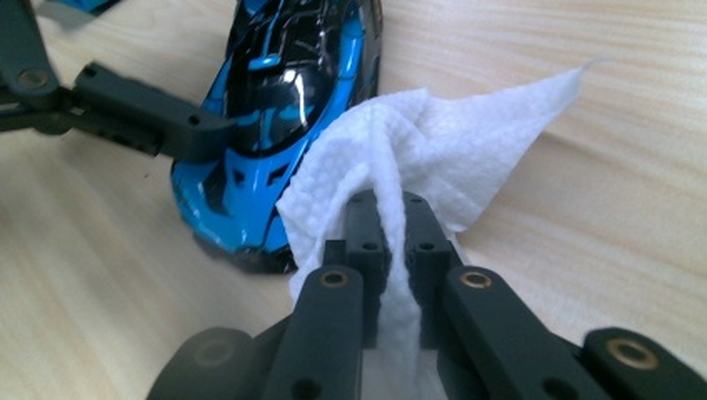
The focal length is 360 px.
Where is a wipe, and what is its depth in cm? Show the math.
Position in the image: (419, 144)
Endpoints: (319, 140), (472, 222)
Apparent size = √((472 - 319)² + (222 - 140)²) = 174 px
True size ≈ 4.7 cm
Distance from the camera = focal length × true size / apparent size = 360 × 4.7 / 174 = 9.7 cm
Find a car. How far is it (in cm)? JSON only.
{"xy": [297, 74], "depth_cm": 12.3}
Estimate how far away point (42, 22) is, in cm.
29.5
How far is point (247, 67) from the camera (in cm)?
13.1
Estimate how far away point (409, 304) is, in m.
0.071
